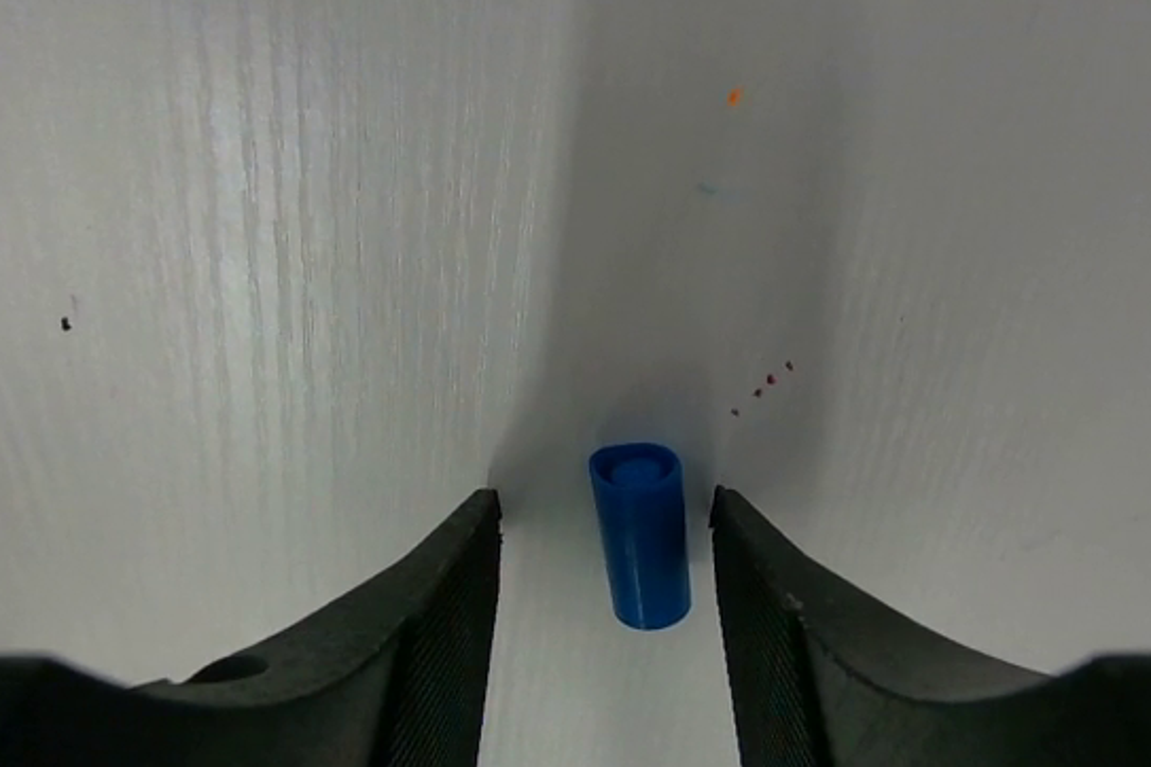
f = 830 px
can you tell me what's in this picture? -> a small blue cylinder that looks like a pen cap lies on a pale, grained surface between two open black gripper fingers, with a few coloured specks nearby.
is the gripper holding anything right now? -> no, nothing's gripped yet
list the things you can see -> blue cap-like cylinder, two black gripper fingers, pale surface, small coloured marks
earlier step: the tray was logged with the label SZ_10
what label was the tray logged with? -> SZ_10
